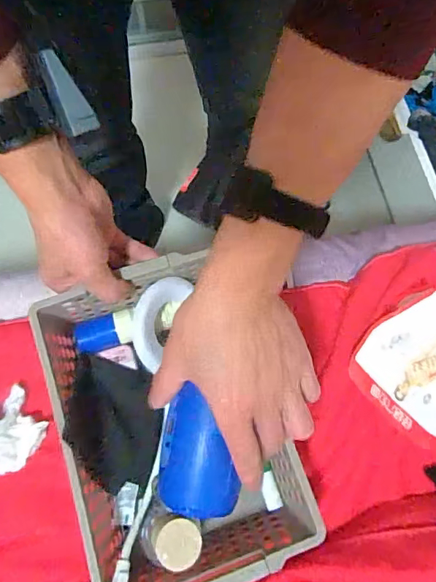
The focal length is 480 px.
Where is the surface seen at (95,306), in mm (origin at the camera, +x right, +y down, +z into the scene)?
(-122, 14, 472)

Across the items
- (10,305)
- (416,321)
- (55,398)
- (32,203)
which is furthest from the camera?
(10,305)

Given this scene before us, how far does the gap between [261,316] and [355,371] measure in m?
0.171

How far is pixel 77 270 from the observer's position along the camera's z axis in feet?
1.324

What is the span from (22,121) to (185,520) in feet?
1.134

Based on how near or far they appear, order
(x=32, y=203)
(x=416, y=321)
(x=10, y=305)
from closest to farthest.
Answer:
(x=32, y=203)
(x=416, y=321)
(x=10, y=305)

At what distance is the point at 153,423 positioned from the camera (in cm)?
47.1

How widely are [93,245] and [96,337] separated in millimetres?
130

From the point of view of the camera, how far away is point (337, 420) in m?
0.504

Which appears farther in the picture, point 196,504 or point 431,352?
point 431,352

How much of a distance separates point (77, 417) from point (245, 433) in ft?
0.601

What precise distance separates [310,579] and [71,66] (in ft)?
1.561

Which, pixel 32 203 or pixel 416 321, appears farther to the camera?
pixel 416 321

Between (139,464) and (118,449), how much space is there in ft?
0.079

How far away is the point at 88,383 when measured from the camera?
0.482 m

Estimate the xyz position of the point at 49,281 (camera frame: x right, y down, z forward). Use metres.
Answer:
(-0.151, -0.010, 0.422)

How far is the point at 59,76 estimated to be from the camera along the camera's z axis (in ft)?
1.131

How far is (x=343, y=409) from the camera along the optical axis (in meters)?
0.508

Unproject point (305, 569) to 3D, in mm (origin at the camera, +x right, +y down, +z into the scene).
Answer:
(76, 243, 452)

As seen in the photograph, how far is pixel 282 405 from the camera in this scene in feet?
1.242

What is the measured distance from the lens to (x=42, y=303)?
0.434m

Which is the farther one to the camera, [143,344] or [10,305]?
[10,305]

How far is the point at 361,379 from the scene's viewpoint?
1.559ft
